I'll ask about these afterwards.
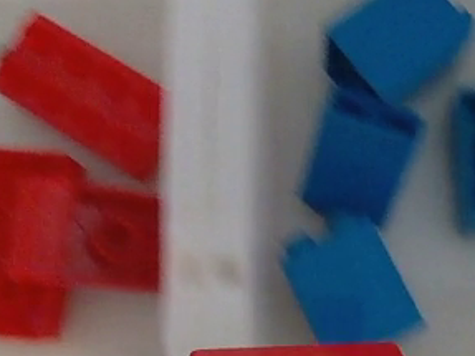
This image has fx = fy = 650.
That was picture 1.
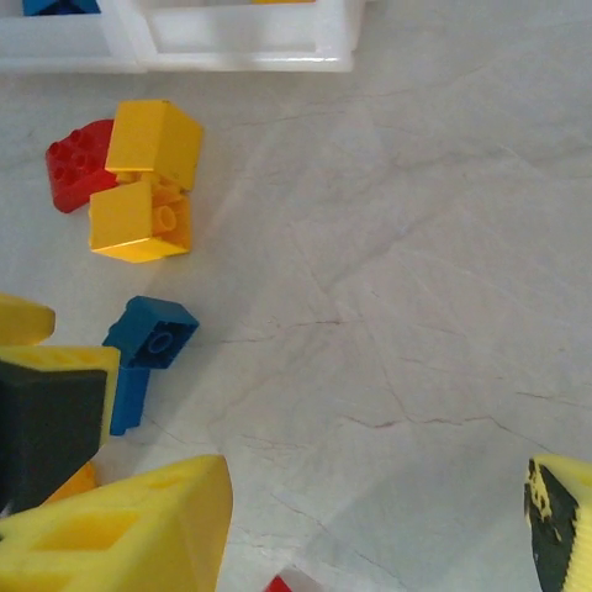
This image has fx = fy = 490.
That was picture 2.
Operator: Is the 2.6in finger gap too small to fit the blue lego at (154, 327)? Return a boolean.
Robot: False
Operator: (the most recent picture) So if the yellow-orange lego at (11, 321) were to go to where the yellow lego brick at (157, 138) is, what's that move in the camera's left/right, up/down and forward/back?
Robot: 1.8in to the right, 3.6in up, 1.5in forward.
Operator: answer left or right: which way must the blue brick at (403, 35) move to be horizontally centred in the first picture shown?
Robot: Left.
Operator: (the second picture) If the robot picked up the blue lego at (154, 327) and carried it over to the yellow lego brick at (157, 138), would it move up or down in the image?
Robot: Up.
